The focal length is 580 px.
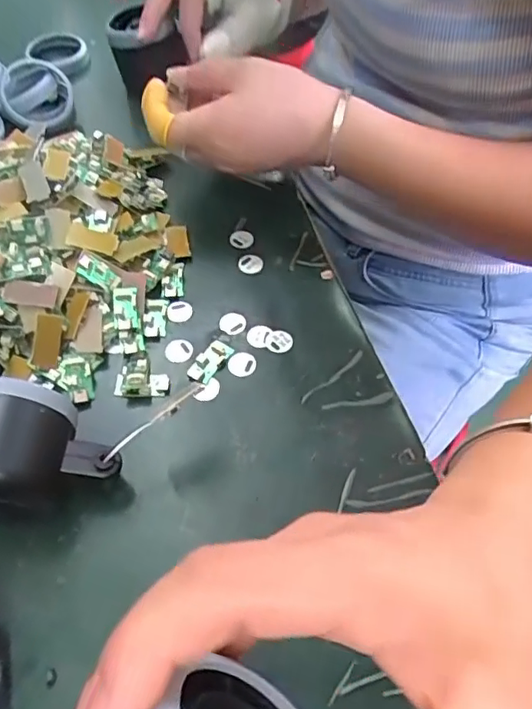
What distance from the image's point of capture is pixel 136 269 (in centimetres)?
38.3

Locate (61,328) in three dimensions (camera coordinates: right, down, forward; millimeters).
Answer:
(-121, -15, 346)

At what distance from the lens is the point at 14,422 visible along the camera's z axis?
10.68 inches

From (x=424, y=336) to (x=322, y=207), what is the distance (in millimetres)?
160

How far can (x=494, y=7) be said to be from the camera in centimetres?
35.2

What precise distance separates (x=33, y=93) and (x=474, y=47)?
35.4cm

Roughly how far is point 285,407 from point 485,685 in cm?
21.4

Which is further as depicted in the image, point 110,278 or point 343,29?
point 343,29

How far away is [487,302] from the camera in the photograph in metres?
0.546

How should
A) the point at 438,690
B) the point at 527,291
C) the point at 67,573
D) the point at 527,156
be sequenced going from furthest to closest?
the point at 527,291 > the point at 527,156 > the point at 67,573 > the point at 438,690

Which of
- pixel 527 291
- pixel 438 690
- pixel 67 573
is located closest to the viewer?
pixel 438 690

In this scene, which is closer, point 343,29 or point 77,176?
point 77,176

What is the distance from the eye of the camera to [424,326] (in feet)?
1.837

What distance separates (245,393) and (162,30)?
1.058 ft

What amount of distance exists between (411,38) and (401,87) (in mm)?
63

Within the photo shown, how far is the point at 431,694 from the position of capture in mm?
128

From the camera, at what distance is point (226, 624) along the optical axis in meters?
0.115

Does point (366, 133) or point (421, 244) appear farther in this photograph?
point (421, 244)

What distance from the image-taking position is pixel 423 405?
538mm

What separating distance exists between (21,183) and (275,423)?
226 mm

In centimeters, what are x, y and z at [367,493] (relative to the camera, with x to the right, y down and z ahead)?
(5.4, 7.4, 30.6)

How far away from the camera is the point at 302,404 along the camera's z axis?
0.335 meters

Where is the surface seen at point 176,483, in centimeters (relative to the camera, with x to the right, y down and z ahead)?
(-4.8, 7.0, 31.4)
